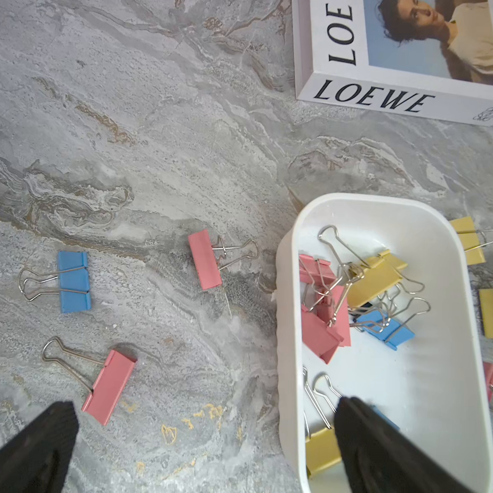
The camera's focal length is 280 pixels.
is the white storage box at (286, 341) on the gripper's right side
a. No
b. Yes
b
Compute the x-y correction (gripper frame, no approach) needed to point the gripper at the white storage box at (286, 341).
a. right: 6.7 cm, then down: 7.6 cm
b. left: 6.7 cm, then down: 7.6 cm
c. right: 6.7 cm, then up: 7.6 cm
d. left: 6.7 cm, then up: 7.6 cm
a
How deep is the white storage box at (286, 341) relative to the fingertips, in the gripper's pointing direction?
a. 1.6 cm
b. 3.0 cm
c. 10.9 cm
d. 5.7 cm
c
